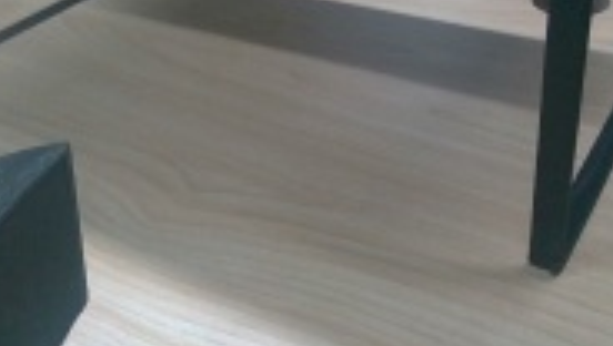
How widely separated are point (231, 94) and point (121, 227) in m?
0.141

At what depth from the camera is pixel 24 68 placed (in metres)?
0.562

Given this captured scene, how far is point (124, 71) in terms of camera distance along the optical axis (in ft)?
1.783

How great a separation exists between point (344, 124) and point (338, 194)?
7.0 centimetres

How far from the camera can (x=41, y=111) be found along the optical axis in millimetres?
508

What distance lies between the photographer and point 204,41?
56.6 cm

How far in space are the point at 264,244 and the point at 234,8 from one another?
0.296 metres

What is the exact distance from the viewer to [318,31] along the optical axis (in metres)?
0.561

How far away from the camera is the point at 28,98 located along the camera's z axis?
52.4 centimetres

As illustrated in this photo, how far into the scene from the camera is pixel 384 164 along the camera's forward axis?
0.419m

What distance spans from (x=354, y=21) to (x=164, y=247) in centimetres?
26.8

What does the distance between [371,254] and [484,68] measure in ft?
0.640

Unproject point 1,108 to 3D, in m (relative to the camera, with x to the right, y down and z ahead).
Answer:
(-0.213, -0.046, 0.516)

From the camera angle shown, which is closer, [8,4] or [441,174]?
[441,174]

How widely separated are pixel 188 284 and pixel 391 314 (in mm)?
101

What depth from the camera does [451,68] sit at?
49.8 cm

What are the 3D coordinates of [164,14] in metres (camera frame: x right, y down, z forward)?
(-0.120, -0.135, 0.614)

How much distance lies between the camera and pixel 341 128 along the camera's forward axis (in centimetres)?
45.3

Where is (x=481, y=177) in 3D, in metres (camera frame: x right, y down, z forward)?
(0.098, 0.003, 0.400)

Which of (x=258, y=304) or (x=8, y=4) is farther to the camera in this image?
(x=8, y=4)

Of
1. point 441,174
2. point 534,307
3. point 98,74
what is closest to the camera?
point 534,307

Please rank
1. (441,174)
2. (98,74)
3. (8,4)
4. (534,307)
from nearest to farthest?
1. (534,307)
2. (441,174)
3. (98,74)
4. (8,4)
